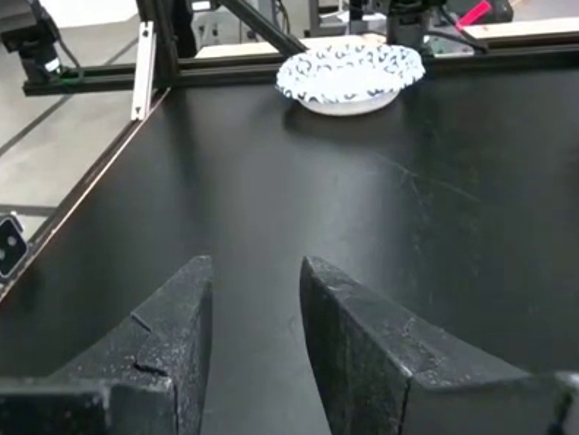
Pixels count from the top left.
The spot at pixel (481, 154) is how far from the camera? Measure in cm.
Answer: Approx. 50.8cm.
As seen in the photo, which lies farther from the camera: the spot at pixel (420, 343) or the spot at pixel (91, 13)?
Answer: The spot at pixel (91, 13).
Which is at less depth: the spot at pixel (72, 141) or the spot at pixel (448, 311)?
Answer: The spot at pixel (448, 311).
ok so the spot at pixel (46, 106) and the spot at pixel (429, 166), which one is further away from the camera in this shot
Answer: The spot at pixel (46, 106).
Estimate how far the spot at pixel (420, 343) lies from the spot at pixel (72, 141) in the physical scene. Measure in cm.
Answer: Approx. 243.1cm.
